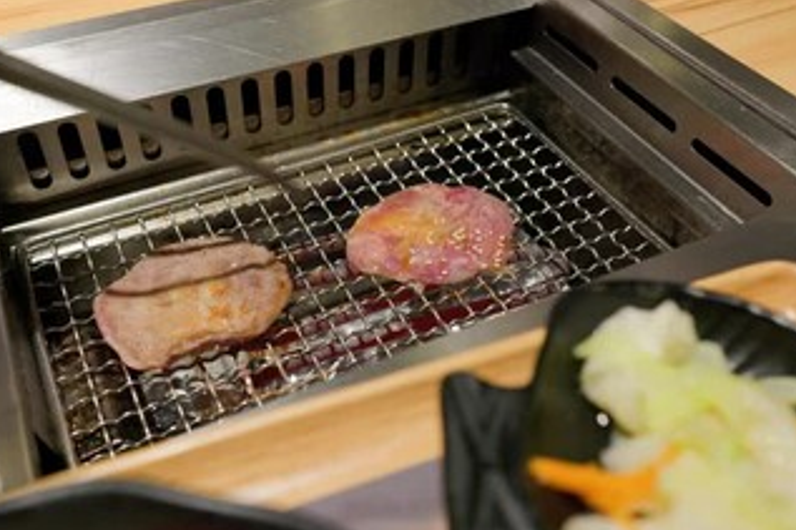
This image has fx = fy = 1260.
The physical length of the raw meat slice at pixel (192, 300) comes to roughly 8 centimeters.
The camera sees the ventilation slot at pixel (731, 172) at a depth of 56 centimeters.
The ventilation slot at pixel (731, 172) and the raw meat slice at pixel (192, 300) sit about 24 centimeters from each other.
